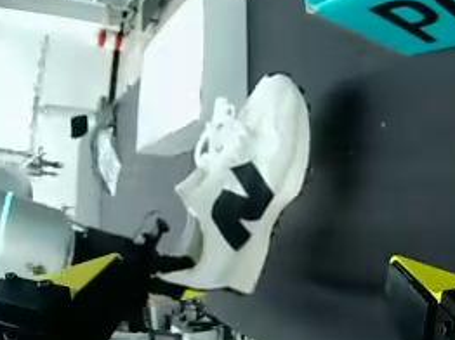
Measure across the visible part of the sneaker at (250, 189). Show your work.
True size ≈ 12.1 cm
Opposite edges: (195, 164), (286, 206)
Apparent size = √((286 − 195)² + (206 − 164)²) = 100 px
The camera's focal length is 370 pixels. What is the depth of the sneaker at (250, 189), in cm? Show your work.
Depth = focal length × true size ÷ apparent size = 370 × 12.1 ÷ 100 = 44.8 cm
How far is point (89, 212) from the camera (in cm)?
213.1
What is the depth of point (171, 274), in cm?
42.4
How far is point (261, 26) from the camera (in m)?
0.669
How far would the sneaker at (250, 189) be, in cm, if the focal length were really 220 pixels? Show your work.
Depth = focal length × true size ÷ apparent size = 220 × 12.1 ÷ 100 = 26.6 cm
